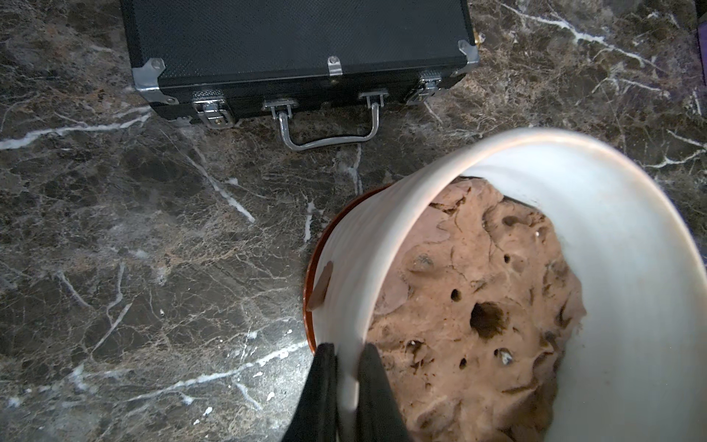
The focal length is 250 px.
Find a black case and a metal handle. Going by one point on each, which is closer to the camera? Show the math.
Black case: at (236, 57), depth ≈ 19.5 cm
Metal handle: at (347, 139), depth ≈ 26.4 cm
Compare the depths: 19.5 < 26.4
Answer: black case
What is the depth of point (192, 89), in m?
0.19
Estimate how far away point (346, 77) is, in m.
0.22
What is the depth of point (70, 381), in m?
0.20
